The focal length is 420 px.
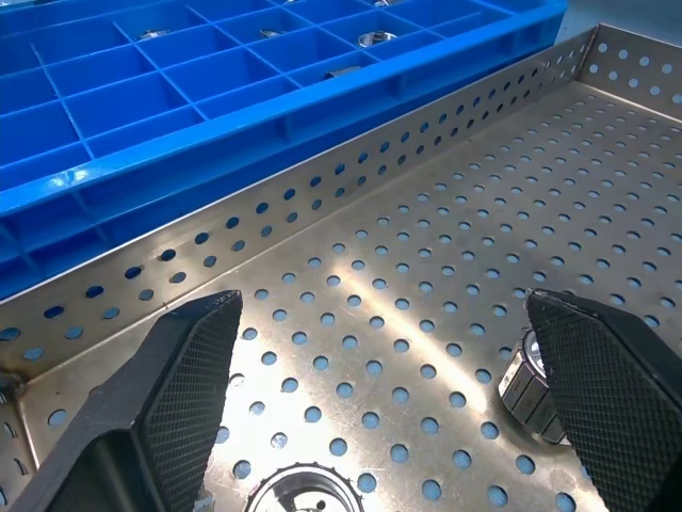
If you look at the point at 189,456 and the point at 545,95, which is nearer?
the point at 189,456

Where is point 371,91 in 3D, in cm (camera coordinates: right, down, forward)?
(2.0, -9.3, 23.9)

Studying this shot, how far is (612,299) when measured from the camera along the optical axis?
0.202m

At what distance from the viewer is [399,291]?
0.205 meters

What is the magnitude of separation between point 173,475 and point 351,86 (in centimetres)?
20.2

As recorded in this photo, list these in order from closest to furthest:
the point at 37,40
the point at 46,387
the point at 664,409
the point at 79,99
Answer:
the point at 664,409 < the point at 46,387 < the point at 79,99 < the point at 37,40

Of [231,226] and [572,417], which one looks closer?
[572,417]

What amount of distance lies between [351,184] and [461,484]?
15.7 centimetres

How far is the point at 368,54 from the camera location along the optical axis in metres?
0.289

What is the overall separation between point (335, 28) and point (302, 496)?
319 millimetres

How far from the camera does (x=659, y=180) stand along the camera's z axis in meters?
0.257

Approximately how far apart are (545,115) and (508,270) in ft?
0.532

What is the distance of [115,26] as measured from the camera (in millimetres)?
331

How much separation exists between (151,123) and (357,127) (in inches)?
4.63

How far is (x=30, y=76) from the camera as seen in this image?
26.7 centimetres

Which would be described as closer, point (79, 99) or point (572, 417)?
point (572, 417)

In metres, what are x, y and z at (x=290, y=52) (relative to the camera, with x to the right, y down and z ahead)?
(-0.034, -0.154, 0.318)

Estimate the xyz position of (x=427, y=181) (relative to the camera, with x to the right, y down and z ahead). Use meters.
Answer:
(0.057, -0.046, 0.261)

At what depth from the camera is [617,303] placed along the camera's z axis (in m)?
0.201

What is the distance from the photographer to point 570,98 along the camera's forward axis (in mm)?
326

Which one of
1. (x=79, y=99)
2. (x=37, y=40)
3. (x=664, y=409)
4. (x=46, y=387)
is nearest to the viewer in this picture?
(x=664, y=409)

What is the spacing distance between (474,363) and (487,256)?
64 mm

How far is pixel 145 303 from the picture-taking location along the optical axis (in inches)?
7.71
